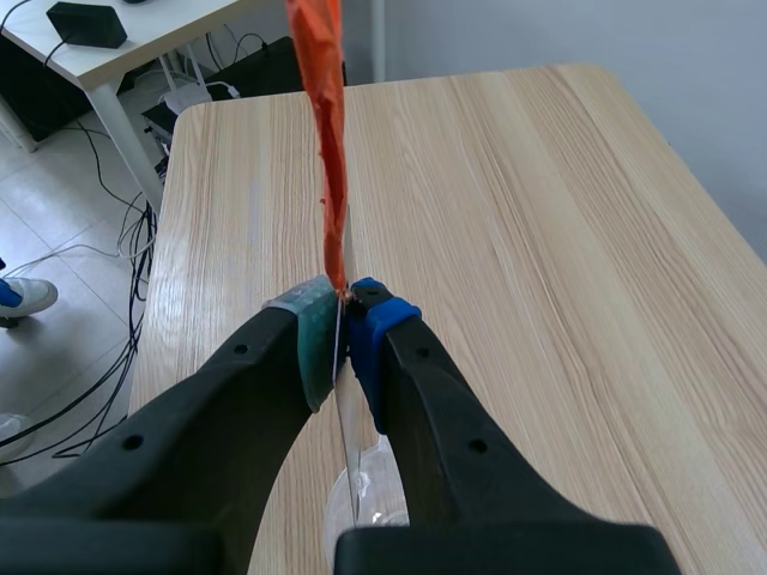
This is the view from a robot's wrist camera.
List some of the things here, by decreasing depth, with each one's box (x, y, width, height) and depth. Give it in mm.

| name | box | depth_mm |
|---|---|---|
| white shoe | [0, 278, 58, 41] | 1228 |
| white shoe | [0, 413, 35, 48] | 1098 |
| white power adapter | [163, 84, 49, 31] | 1020 |
| white desk | [2, 0, 257, 211] | 741 |
| black box | [47, 2, 80, 46] | 676 |

